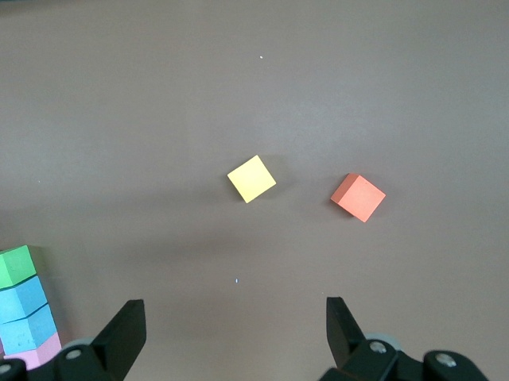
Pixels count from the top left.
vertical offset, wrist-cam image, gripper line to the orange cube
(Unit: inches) up by 0.2
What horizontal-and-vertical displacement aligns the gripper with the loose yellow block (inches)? right by 0.2 / up by 1.6
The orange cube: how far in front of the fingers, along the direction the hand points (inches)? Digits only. 14.8
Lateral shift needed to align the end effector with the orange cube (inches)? right by 7.5
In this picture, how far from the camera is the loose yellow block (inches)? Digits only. 20.8
